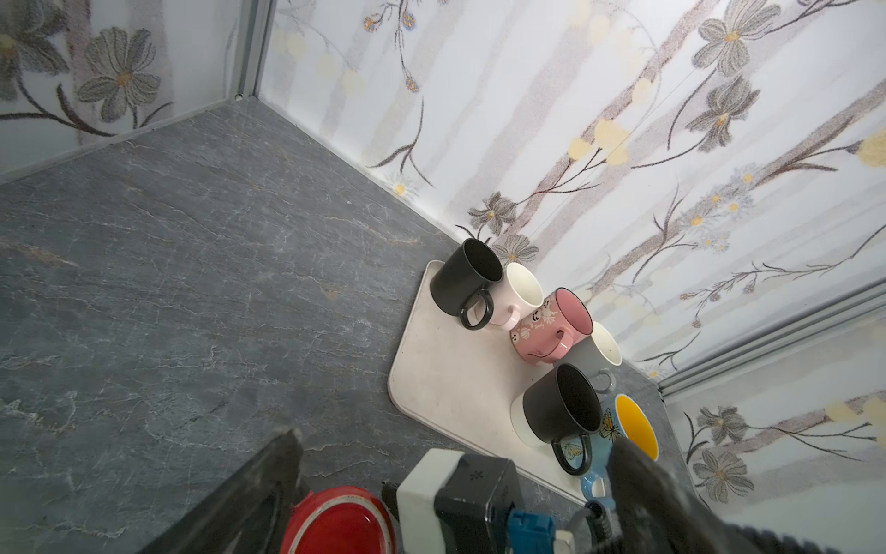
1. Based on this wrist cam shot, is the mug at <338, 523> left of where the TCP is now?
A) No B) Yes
B
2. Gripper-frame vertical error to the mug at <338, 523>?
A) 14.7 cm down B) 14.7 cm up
A
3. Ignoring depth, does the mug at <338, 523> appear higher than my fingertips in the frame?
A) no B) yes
A
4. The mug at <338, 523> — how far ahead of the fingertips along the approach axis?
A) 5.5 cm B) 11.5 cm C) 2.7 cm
A
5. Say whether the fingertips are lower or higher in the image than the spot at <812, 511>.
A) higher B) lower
A
